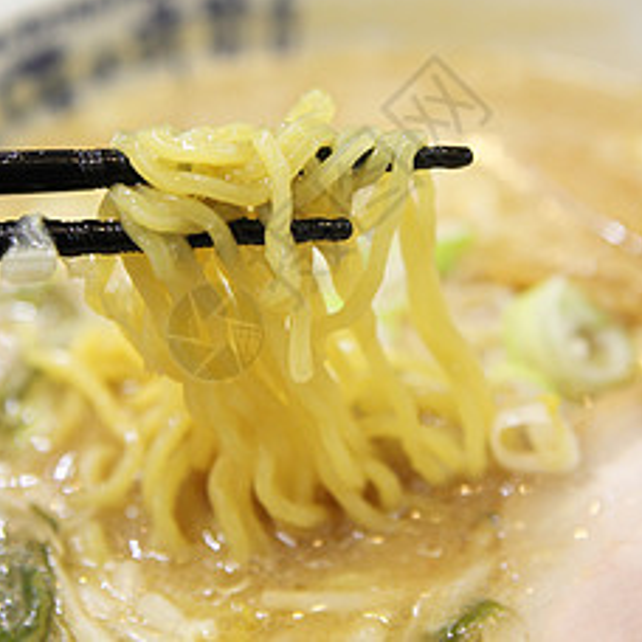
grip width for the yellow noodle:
5.6 cm
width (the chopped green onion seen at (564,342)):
1.6 cm
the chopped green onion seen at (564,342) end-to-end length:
2.2 cm
